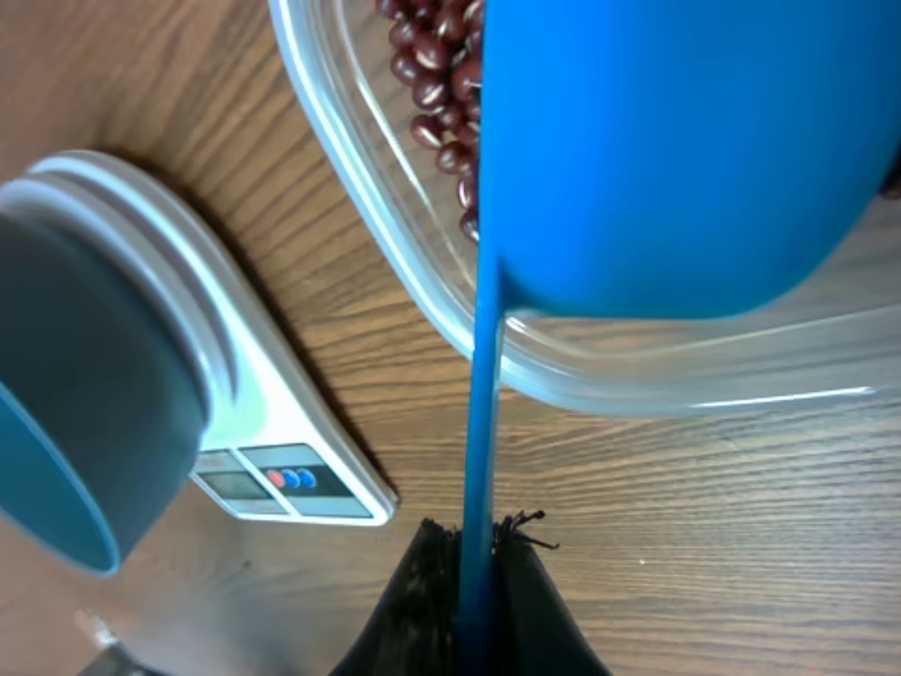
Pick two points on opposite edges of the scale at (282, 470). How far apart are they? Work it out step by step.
Physical span ~ 21.6 cm
Opposite edges: (56, 156), (326, 523)
Span in the image = sqrt((326 - 56)**2 + (523 - 156)**2) = 456 px
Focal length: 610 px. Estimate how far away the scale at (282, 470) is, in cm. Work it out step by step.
Distance = focal length * physical span / span in the image = 610 * 21.6 / 456 = 28.9 cm
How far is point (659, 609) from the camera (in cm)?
26.1
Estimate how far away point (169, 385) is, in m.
0.241
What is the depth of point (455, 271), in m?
0.125
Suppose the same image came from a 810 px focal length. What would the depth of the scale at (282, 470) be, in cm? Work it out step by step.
Distance = focal length * physical span / span in the image = 810 * 21.6 / 456 = 38.4 cm
